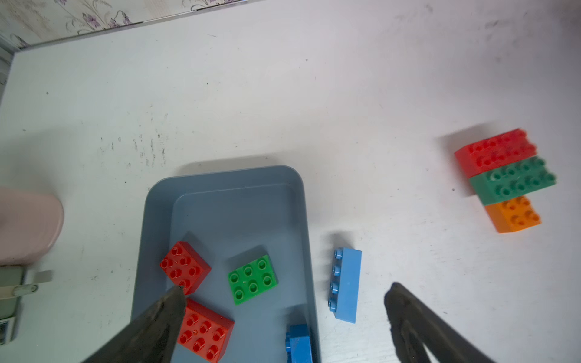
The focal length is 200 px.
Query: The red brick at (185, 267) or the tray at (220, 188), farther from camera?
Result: the tray
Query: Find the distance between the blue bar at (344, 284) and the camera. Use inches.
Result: 8.1 in
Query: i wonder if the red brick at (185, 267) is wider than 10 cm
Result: no
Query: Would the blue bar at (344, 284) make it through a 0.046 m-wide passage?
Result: yes
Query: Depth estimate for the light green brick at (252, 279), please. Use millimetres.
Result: 223 mm
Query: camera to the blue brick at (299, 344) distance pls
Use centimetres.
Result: 19.3 cm
